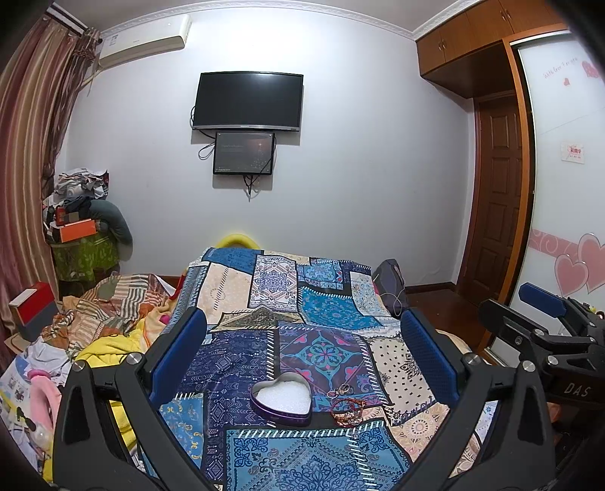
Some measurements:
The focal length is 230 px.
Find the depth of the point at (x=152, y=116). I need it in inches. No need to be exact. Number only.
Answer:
50
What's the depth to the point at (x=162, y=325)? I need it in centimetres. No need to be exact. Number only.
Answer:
56
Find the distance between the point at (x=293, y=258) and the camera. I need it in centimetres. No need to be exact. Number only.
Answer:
103
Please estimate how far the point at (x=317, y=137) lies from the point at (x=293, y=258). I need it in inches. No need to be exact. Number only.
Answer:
38
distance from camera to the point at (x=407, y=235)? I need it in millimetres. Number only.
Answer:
1867
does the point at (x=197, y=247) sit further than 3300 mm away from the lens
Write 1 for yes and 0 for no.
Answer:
0
